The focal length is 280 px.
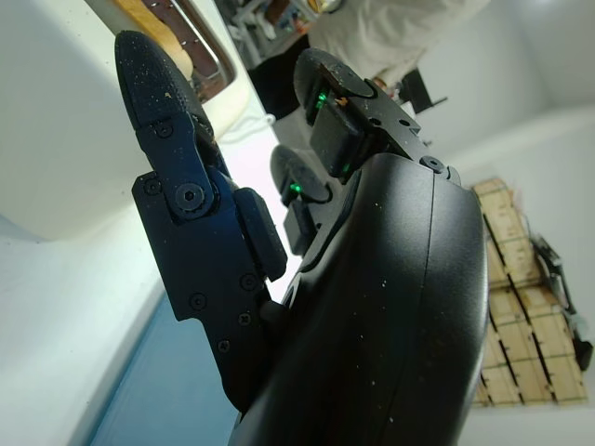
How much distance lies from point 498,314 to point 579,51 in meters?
2.653

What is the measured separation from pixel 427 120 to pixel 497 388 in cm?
308.0

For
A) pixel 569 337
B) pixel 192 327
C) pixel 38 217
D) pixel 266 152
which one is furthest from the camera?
pixel 569 337

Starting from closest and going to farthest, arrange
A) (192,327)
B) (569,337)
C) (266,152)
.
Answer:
(192,327)
(266,152)
(569,337)

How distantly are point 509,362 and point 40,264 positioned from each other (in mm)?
3789

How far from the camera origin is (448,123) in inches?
133.29

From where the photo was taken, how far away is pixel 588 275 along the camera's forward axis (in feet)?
8.364

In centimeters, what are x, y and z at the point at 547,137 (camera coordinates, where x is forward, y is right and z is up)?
(281.2, 266.6, 83.3)

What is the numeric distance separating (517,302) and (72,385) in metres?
3.556

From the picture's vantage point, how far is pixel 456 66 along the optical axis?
3227mm

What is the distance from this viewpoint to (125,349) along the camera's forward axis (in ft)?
0.688

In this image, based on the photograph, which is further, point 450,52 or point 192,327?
point 450,52

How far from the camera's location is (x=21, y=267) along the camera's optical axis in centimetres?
17.4

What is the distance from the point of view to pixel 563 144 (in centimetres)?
271.9

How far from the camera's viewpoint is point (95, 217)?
18.2cm

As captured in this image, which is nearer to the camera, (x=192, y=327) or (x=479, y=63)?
(x=192, y=327)

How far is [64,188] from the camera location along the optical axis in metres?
0.156

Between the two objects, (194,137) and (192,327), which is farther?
(192,327)

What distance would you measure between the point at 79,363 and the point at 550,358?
150.08 inches

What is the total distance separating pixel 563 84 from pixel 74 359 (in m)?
4.370

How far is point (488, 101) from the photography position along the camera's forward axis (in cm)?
319.4

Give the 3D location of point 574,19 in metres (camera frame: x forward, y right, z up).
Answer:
(2.399, 2.635, 1.823)

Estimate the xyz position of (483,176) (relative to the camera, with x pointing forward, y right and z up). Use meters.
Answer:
(3.067, 2.166, 0.464)
